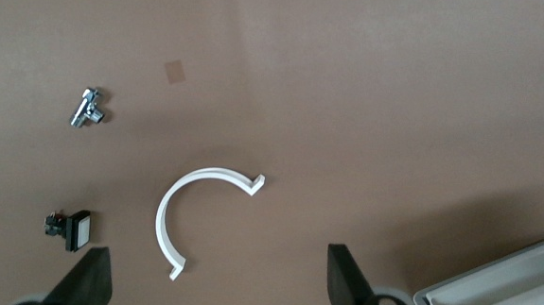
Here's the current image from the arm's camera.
Operator: For alignment with the white curved strip at (163,217), would you move the gripper left or right?
Robot: Looks like left.
Operator: how far ahead of the gripper tips is the white curved strip at (163,217) along its axis
Round it.
Robot: Looks like 14in.
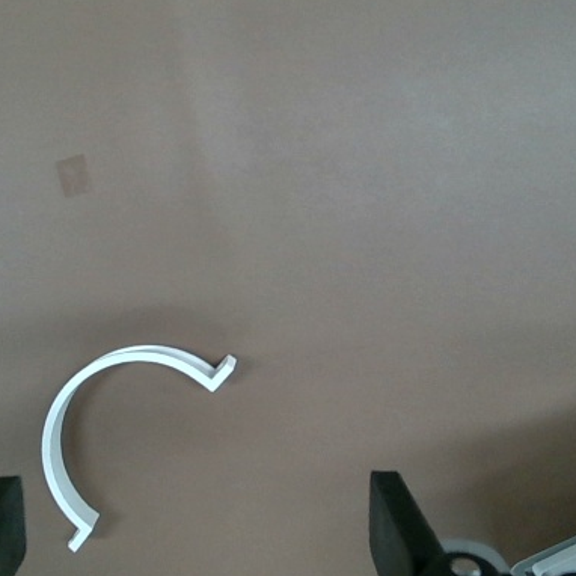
Operator: For alignment with the white curved strip at (55,448), would you move the gripper left or right?
Robot: Looks like left.
Operator: how far ahead of the gripper tips is the white curved strip at (55,448) along its axis
Round it.
Robot: Looks like 12in.
